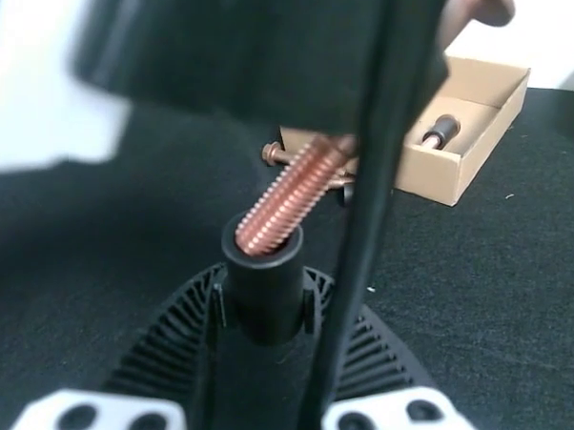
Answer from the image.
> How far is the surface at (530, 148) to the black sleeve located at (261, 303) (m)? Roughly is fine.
0.33 metres
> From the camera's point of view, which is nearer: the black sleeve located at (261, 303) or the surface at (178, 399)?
the surface at (178, 399)
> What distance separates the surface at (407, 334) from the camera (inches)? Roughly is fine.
10 inches
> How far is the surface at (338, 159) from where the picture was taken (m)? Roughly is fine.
0.09 metres
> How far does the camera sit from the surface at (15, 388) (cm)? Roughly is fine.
23 centimetres
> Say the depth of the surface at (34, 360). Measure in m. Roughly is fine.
0.24 metres
